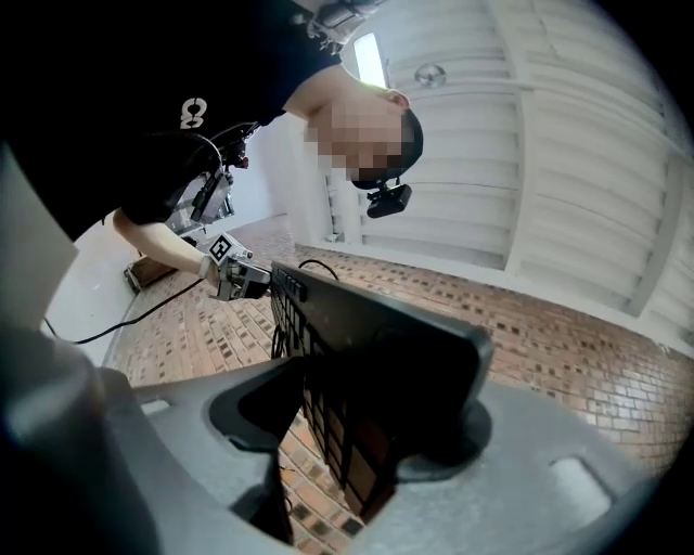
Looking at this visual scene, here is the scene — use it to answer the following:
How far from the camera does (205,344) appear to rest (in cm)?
73.3

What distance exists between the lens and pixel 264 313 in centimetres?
93.1

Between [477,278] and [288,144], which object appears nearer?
[477,278]

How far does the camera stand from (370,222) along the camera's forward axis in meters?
1.79

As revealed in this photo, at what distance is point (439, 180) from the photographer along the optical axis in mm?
1141

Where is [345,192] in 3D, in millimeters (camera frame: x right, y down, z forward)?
(-20, -959, 1681)

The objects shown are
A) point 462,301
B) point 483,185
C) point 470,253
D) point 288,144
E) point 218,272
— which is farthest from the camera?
point 288,144

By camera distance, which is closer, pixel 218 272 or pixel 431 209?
pixel 218 272

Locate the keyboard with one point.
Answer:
(380, 348)

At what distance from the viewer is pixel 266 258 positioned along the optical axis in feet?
5.89

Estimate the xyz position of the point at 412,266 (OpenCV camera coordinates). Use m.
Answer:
(0.505, -0.101, 1.210)

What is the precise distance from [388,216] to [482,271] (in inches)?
40.11

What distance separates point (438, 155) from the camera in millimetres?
1043

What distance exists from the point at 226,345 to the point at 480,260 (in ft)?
6.49

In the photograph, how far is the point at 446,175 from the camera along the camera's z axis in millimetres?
1088

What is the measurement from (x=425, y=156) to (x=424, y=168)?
0.10m

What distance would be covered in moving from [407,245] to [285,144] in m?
1.83

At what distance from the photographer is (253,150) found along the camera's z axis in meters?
3.29
